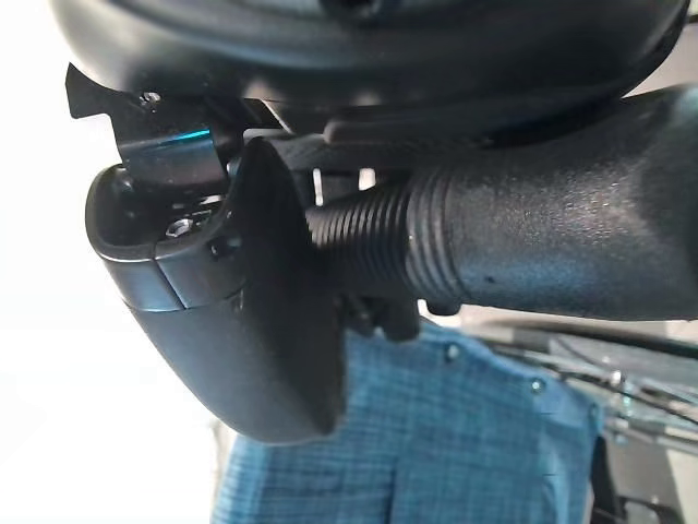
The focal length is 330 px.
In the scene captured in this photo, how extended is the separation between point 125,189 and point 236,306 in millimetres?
29

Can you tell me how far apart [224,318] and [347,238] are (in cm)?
3.1

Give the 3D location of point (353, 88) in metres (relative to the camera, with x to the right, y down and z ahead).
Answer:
(0.001, -0.027, 0.048)

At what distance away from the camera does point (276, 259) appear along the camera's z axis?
6.4 cm

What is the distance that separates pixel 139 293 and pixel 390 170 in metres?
0.06

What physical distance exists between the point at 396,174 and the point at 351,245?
18 millimetres

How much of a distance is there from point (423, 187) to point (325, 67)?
29 mm

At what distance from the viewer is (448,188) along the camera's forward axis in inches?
2.40

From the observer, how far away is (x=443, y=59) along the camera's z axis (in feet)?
0.15

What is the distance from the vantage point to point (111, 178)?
60 millimetres

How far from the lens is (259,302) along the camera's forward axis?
0.06 metres

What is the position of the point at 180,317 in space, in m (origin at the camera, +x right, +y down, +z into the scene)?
(-0.031, 0.009, 0.062)

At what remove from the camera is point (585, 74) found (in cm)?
4.7

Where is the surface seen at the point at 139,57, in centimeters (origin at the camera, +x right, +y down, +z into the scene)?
(-2.9, -3.0, 4.6)

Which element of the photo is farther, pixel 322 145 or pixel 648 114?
pixel 322 145

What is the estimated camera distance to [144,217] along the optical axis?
6.0 centimetres

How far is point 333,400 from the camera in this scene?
8.8cm

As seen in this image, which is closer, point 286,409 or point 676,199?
point 676,199

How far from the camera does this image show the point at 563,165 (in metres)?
0.05

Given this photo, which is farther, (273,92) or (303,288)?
(303,288)

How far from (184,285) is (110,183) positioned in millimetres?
24
